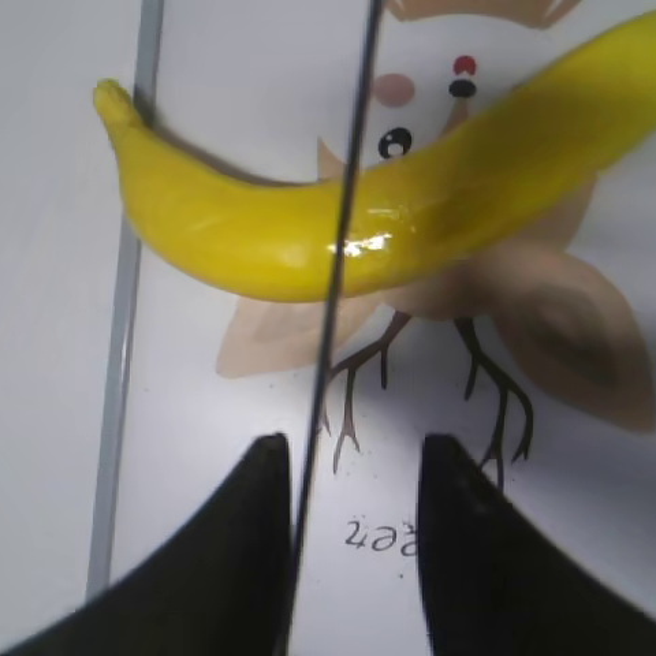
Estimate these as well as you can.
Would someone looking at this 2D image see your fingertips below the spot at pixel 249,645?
no
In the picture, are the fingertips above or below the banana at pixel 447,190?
below
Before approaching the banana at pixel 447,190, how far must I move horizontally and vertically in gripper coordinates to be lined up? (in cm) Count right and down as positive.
(+2.5, -3.9)
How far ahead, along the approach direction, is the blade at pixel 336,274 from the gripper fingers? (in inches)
3.1
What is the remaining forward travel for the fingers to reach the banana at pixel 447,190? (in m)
0.076
